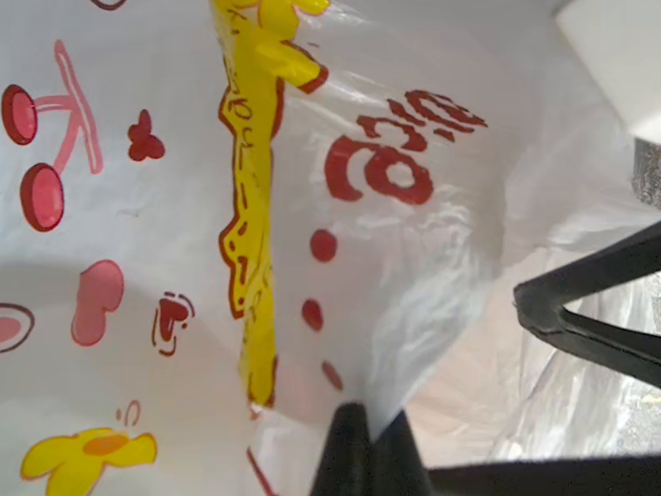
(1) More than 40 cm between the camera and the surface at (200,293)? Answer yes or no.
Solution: No
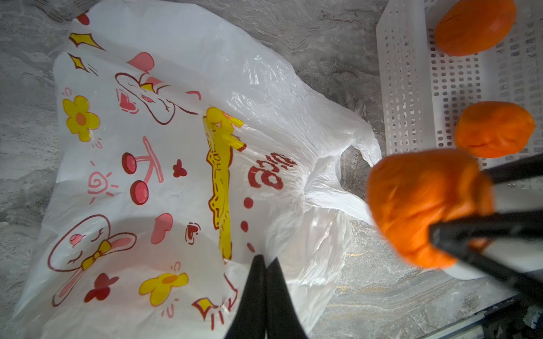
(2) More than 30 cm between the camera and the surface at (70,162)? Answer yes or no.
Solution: No
